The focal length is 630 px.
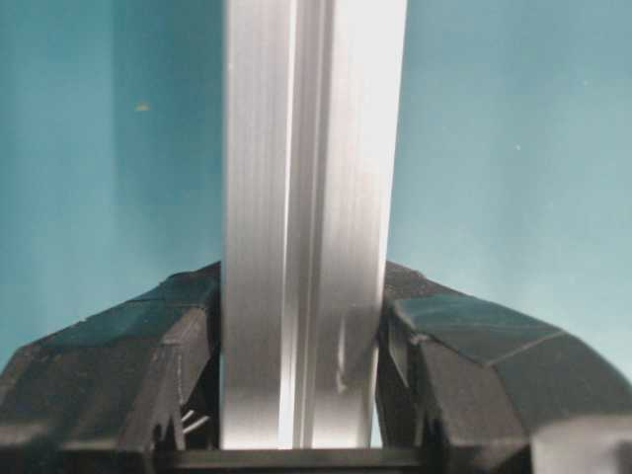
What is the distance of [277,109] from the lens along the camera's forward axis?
0.109 metres

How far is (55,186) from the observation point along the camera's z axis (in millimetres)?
205

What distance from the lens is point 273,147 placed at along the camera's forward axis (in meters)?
0.110

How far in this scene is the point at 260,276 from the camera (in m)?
0.114

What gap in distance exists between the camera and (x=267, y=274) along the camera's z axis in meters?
0.114

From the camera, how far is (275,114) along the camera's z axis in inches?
4.29

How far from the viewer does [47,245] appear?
209mm

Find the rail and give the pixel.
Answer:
(307, 227)

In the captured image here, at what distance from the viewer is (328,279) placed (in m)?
0.113

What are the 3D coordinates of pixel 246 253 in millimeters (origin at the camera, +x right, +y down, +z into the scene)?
(-10, 4, 113)
